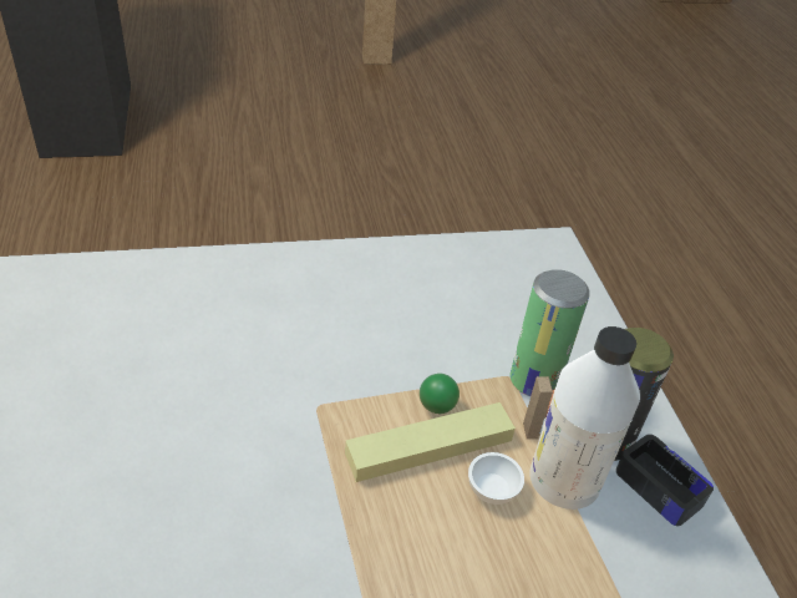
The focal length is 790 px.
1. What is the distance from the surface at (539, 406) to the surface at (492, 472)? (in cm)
7.5 centimetres
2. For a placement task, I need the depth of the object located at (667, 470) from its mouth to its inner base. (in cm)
2.1 centimetres
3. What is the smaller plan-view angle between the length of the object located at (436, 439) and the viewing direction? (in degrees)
65°
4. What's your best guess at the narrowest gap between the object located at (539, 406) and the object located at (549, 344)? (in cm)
3.1 centimetres
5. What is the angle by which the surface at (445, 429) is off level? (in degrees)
0°
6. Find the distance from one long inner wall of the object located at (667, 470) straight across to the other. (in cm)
3.4 centimetres
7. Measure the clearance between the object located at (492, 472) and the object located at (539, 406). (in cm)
4.4 centimetres
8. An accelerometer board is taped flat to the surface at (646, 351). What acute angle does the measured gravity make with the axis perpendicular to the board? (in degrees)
0°
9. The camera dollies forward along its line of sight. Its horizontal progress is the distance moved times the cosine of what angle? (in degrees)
42°
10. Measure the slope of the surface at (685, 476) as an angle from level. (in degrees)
87°
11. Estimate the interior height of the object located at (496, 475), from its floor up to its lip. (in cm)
1.8 centimetres
